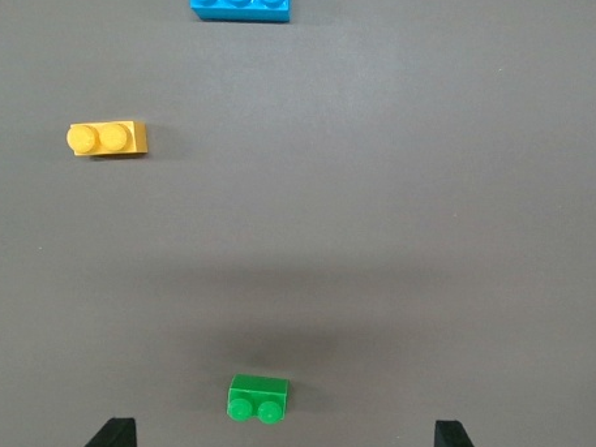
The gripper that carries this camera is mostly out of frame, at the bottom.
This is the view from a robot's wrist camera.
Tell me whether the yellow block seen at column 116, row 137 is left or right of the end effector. Left.
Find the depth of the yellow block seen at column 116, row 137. 48.9 centimeters.
